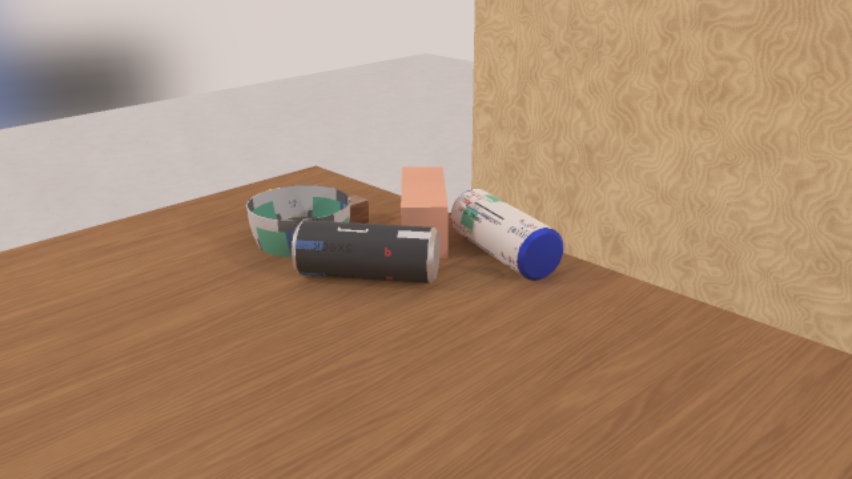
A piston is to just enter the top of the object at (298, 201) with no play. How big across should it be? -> about 0.105 meters
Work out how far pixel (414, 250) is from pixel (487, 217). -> about 0.100 meters
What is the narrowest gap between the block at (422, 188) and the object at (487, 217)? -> about 0.005 meters
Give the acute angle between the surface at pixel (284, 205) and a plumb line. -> about 9°
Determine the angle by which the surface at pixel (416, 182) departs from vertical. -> about 90°
